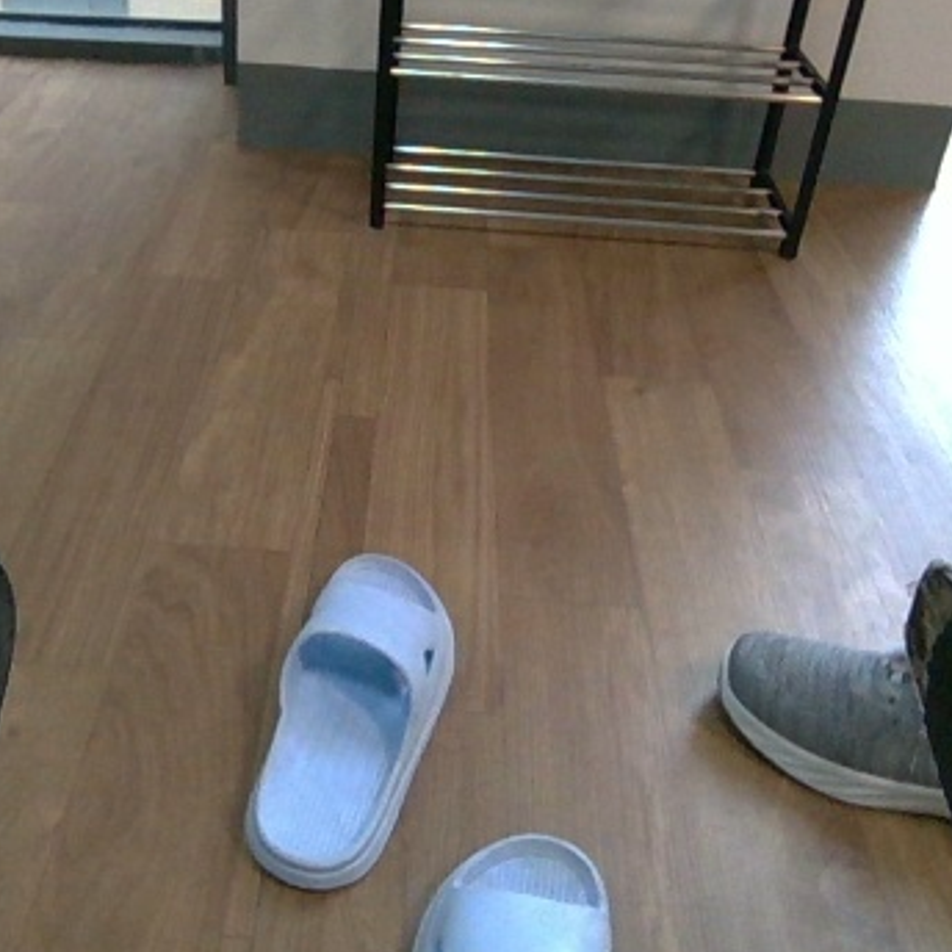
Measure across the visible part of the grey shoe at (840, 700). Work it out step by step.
True size ≈ 8.9 cm
Opposite edges: (826, 792), (849, 650)
Apparent size = √((849 − 826)² + (792 − 650)²) = 144 px
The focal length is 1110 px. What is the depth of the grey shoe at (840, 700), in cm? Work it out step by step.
Distance = focal length × true size / apparent size = 1110 × 8.9 / 144 = 68.6 cm
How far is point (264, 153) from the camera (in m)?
1.513
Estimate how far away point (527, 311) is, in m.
1.155
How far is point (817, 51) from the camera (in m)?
1.369
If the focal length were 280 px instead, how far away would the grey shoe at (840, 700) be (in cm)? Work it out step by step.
Distance = focal length × true size / apparent size = 280 × 8.9 / 144 = 17.3 cm
